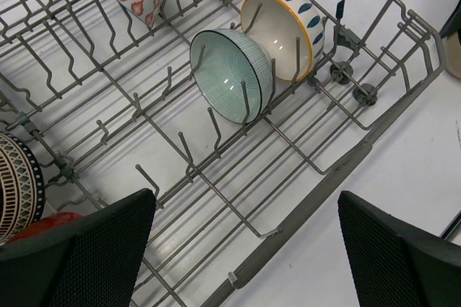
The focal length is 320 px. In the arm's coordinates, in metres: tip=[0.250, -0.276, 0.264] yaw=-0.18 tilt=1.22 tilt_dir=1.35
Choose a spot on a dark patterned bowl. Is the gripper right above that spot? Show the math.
Dark patterned bowl: at (16, 185)
Going straight down, the gripper lands at: (230, 241)
Error right in the picture ~ -0.196 m
Error up in the picture ~ 0.034 m
Picture right, in the arm's axes = (cos(yaw), sin(yaw)) = (cos(-0.18), sin(-0.18)) = (0.984, -0.179)
Picture up, in the arm's axes = (-sin(yaw), cos(yaw)) = (0.179, 0.984)
Move = error right * picture right + error up * picture up = -0.196 * (0.984, -0.179) + 0.034 * (0.179, 0.984) = (-0.187, 0.069) m
Target = tip + move = (0.250, -0.276) + (-0.187, 0.069) = (0.063, -0.207) m
Length of the move = sqrt((-0.187)**2 + 0.069**2) = 0.199 m
Lined up (within 0.02 m)? 0.199 >= 0.02, so no
